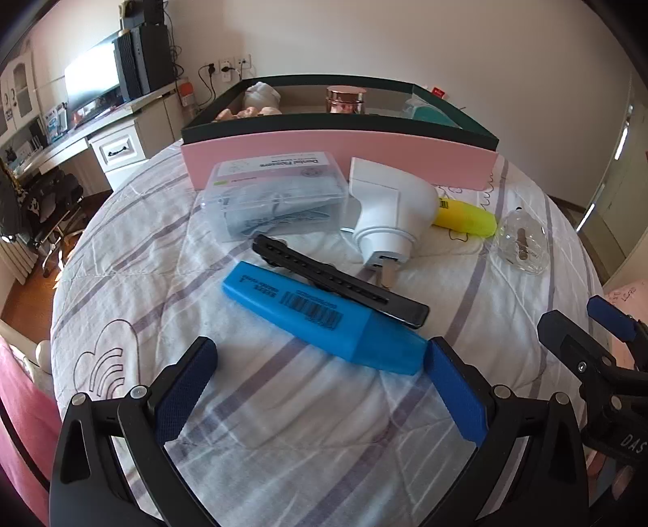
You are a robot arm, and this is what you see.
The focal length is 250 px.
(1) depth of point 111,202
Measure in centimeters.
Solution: Approximately 18.5 centimeters
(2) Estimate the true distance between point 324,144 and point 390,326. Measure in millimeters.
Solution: Approximately 137 millimeters
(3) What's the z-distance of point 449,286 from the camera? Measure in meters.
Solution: Approximately 0.130 meters
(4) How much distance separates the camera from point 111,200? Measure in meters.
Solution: Approximately 0.189 meters
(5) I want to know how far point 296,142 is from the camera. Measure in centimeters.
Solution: Approximately 16.7 centimeters
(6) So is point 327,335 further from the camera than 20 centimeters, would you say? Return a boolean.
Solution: False
